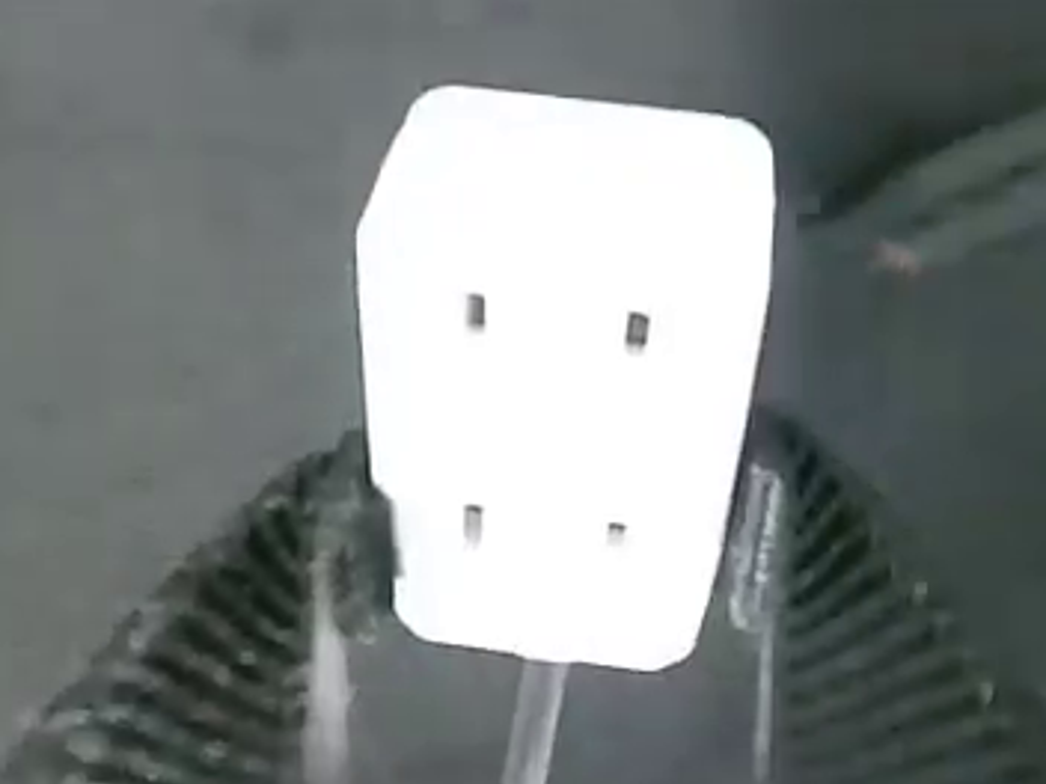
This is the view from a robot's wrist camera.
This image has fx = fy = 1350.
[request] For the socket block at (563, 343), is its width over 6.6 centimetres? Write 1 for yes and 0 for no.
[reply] 0
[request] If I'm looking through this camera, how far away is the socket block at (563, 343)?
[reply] I'd say 11.1 centimetres.
